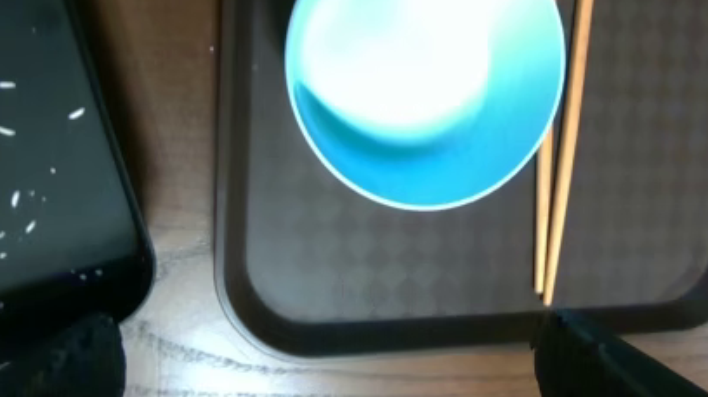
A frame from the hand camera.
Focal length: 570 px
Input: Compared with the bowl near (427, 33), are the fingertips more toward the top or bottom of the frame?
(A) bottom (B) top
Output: A
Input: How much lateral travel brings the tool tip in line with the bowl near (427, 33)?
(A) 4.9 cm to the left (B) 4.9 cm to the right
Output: B
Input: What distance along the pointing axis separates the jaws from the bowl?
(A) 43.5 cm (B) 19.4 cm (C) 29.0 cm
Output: B
